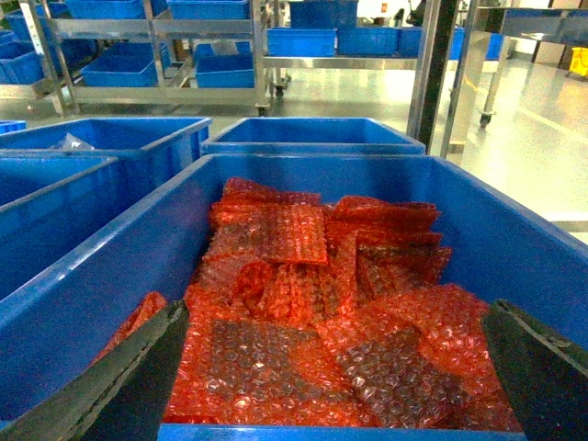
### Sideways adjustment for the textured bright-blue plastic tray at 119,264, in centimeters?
left: 14.6 cm

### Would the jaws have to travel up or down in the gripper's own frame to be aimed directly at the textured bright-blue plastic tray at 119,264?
down

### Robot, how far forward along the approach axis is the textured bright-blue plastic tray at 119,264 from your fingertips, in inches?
5.7 in

